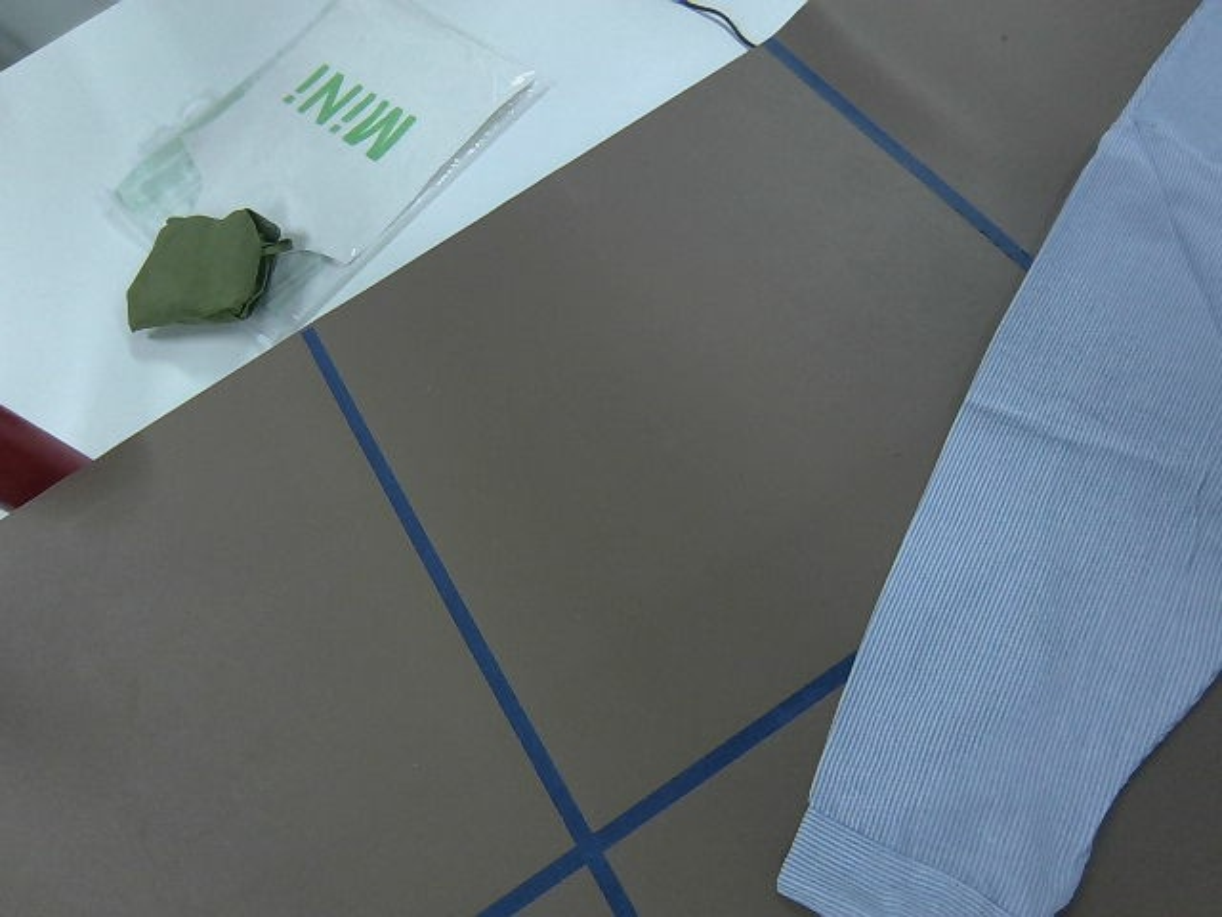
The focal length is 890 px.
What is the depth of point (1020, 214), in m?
0.555
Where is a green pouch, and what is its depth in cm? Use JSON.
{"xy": [205, 272], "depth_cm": 76.1}
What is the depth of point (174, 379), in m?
0.764
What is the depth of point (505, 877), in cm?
44.9
